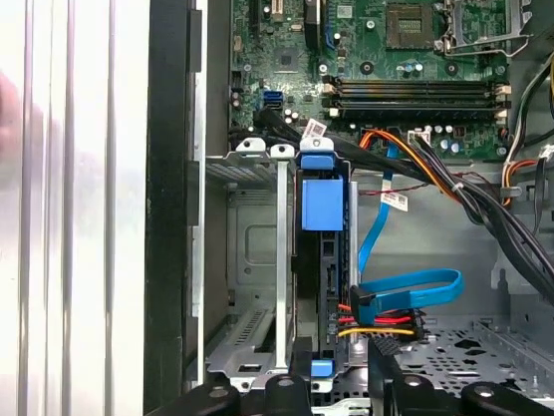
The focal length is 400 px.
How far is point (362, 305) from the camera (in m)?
0.170
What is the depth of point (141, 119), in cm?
36.7
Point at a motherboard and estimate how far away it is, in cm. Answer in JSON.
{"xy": [399, 49], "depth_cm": 34.9}
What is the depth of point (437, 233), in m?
0.363
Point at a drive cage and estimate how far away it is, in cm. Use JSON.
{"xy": [323, 248], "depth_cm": 20.9}
